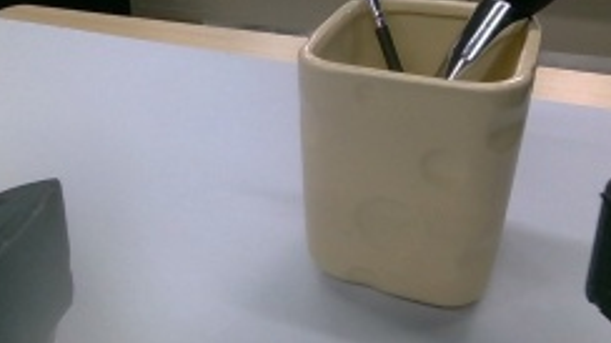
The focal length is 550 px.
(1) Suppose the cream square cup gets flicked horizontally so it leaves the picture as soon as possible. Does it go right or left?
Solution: right
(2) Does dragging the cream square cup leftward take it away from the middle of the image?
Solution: no
